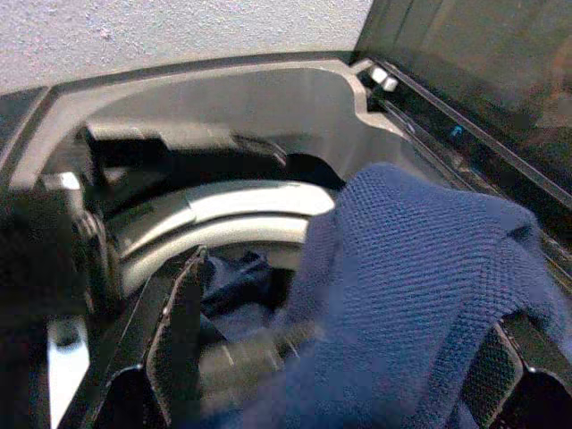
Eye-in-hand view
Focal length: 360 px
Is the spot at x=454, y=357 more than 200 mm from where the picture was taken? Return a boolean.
False
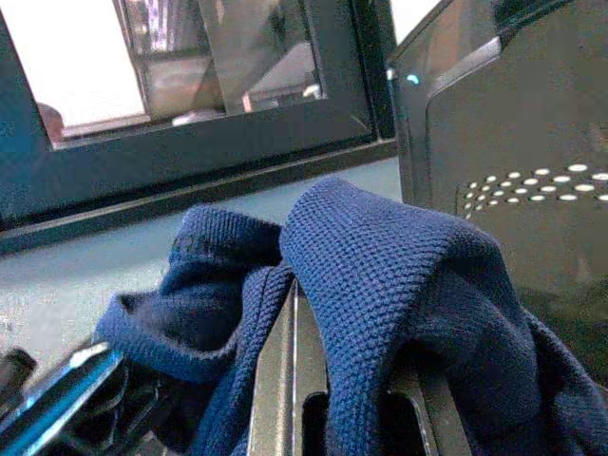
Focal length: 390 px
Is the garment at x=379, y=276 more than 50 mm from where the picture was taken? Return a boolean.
True
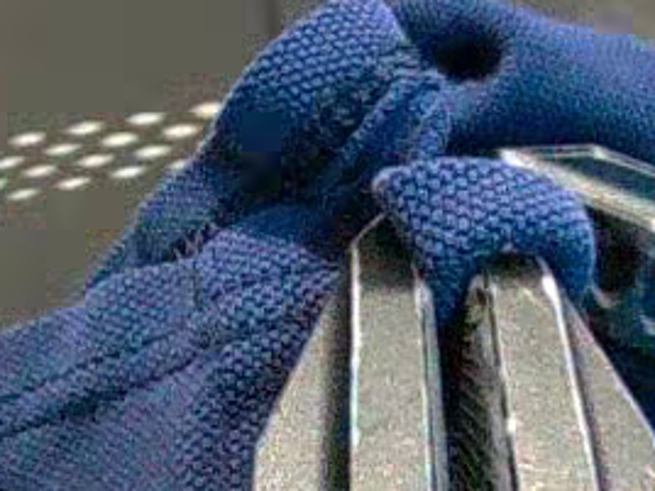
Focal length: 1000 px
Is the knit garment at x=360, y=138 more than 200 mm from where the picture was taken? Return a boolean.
False
